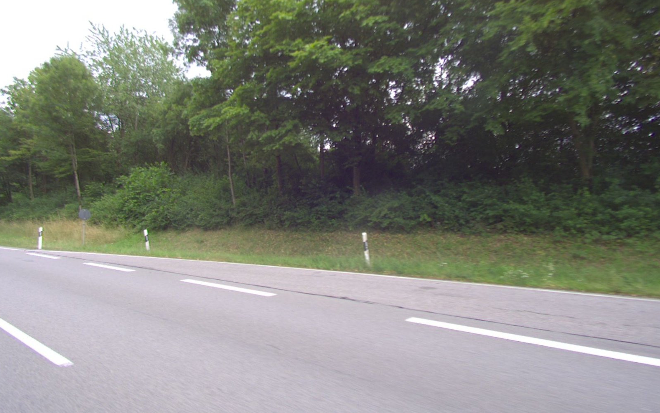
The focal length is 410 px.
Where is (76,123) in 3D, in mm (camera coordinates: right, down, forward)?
(-20151, -6410, 31813)

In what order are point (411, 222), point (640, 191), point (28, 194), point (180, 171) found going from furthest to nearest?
point (28, 194)
point (180, 171)
point (411, 222)
point (640, 191)

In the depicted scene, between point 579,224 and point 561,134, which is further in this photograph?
point 561,134

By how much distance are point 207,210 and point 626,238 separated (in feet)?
58.9

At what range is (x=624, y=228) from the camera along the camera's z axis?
12341mm

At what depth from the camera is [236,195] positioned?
71.7ft

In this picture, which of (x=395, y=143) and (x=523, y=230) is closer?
(x=523, y=230)

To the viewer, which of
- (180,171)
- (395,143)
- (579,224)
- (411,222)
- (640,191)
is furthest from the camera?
(180,171)

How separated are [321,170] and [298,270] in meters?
11.9

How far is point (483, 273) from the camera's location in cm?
962

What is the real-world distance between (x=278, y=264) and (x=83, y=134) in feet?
98.6

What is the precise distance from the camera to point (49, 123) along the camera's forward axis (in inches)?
1320

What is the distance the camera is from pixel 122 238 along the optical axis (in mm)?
24219

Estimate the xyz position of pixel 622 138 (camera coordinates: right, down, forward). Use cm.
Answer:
(1200, -273, 1752)

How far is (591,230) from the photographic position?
504 inches

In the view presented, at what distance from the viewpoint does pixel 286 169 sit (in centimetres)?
2128

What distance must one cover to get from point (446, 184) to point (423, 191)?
3.02 feet

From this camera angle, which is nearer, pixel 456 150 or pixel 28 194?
pixel 456 150

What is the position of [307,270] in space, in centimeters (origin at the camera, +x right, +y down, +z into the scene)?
(-64, 173, 1141)

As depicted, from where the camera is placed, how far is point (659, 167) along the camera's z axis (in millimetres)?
12949

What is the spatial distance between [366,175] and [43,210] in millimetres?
29563

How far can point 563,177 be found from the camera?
15761 millimetres

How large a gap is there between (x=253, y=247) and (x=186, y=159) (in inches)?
738
